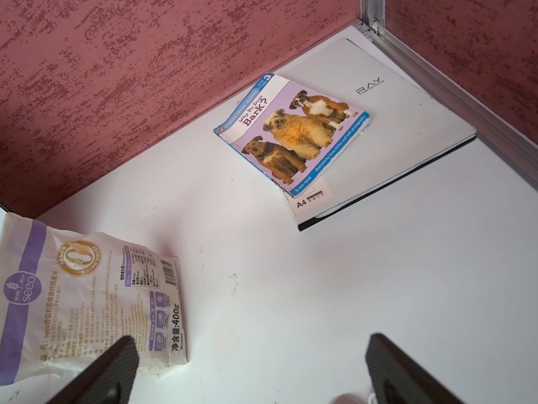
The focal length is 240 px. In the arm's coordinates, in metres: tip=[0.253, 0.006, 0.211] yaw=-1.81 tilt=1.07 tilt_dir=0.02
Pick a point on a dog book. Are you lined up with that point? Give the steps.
Dog book: at (289, 128)
Where the gripper would land if it went straight down: (331, 363)
Gap right in the image ≈ -0.009 m
Gap up in the image ≈ 0.304 m
Image right, in the arm's axes = (cos(yaw), sin(yaw)) = (cos(-1.81), sin(-1.81)) = (-0.237, -0.972)
Image up, in the arm's axes = (-sin(yaw), cos(yaw)) = (0.972, -0.237)
Move = gap right * image right + gap up * image up = -0.009 * (-0.237, -0.972) + 0.304 * (0.972, -0.237) = (0.298, -0.063) m
New position = tip + move = (0.253, 0.006) + (0.298, -0.063) = (0.551, -0.057) m
Distance to move = sqrt(0.298^2 + (-0.063)^2) = 0.305 m
Lined up (within 0.02 m)? 0.305 >= 0.02, so no
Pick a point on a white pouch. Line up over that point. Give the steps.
White pouch: at (74, 291)
Where the gripper would land if it went straight down: (331, 363)
Gap right in the image ≈ -0.232 m
Gap up in the image ≈ 0.058 m
Image right, in the arm's axes = (cos(yaw), sin(yaw)) = (cos(-1.81), sin(-1.81)) = (-0.237, -0.972)
Image up, in the arm's axes = (-sin(yaw), cos(yaw)) = (0.972, -0.237)
Move = gap right * image right + gap up * image up = -0.232 * (-0.237, -0.972) + 0.058 * (0.972, -0.237) = (0.111, 0.212) m
New position = tip + move = (0.253, 0.006) + (0.111, 0.212) = (0.364, 0.218) m
Distance to move = sqrt(0.111^2 + 0.212^2) = 0.239 m
Already lined up (within 0.02 m)? 0.239 >= 0.02, so no
